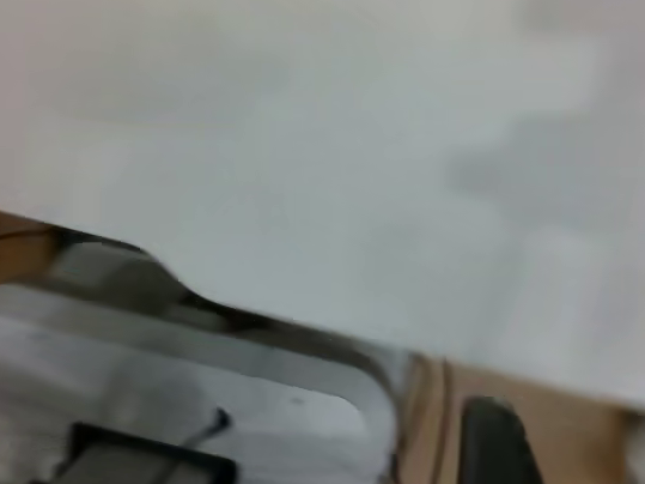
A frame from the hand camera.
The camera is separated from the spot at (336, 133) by 16.1 inches.
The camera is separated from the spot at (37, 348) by 22.9 inches.
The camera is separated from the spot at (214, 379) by 21.9 inches.
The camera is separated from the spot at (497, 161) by 15.7 inches.
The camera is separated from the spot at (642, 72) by 14.6 inches.
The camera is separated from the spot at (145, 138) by 17.0 inches.
